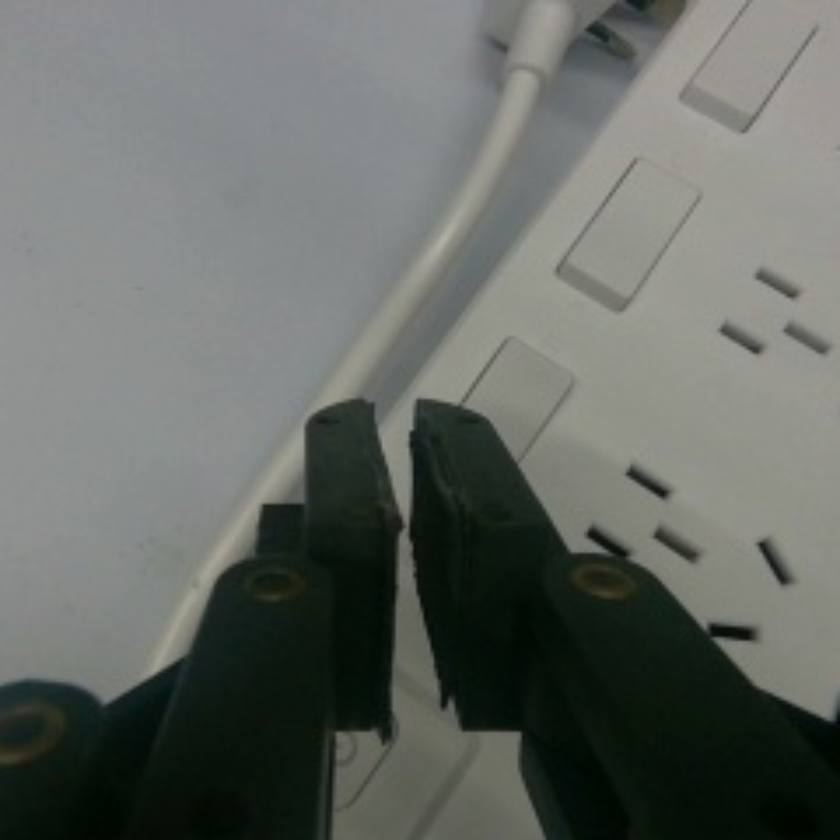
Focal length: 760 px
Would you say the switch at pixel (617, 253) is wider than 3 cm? no
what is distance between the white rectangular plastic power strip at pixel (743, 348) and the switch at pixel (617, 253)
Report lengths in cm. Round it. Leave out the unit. 3
